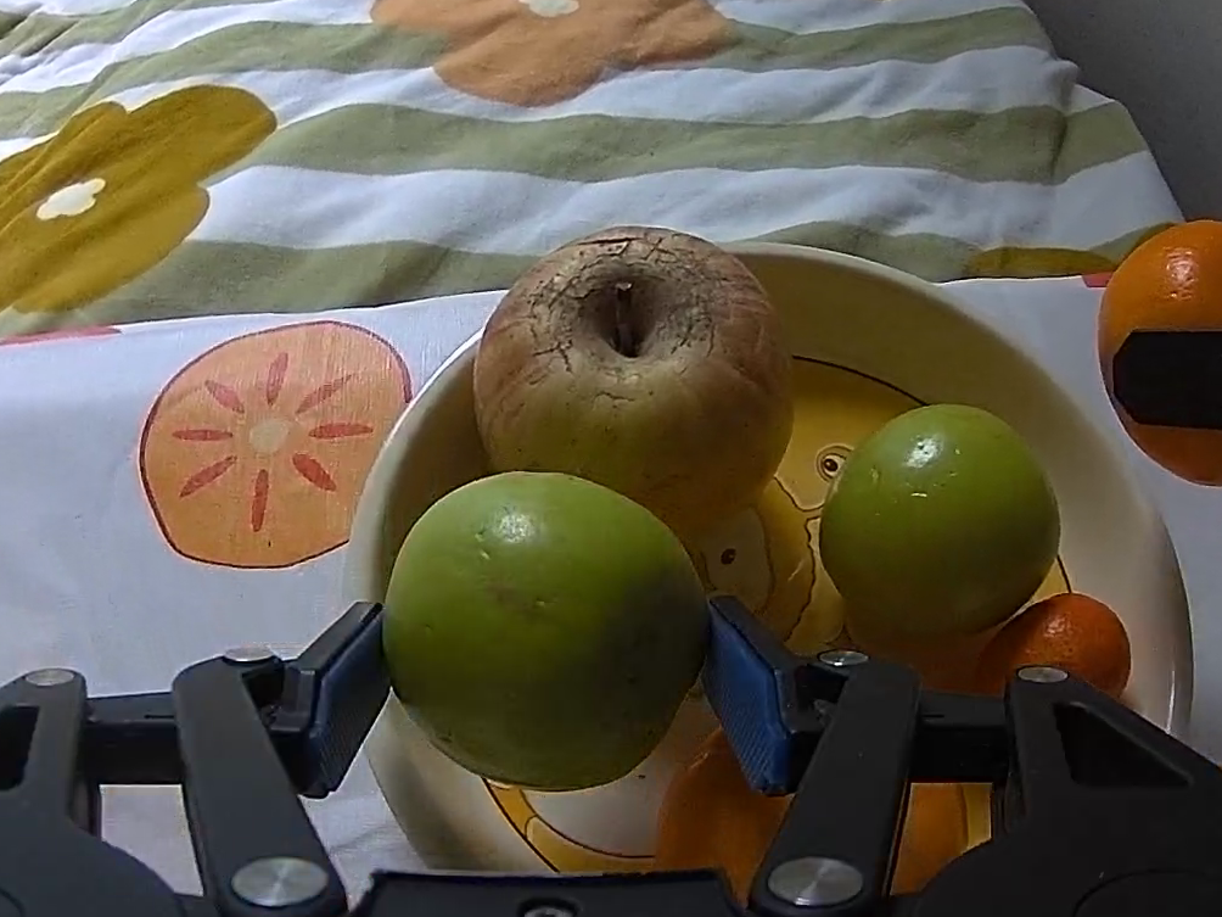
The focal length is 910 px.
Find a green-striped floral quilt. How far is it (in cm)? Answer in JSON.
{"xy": [443, 57], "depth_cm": 66.0}
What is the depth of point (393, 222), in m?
0.550
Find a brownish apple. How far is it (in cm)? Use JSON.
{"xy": [629, 369], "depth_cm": 18.1}
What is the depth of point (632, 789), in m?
0.188
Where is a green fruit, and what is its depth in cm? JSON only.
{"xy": [545, 649], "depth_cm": 12.0}
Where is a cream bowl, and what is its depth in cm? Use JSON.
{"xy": [1162, 547], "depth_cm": 18.9}
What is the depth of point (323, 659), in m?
0.116
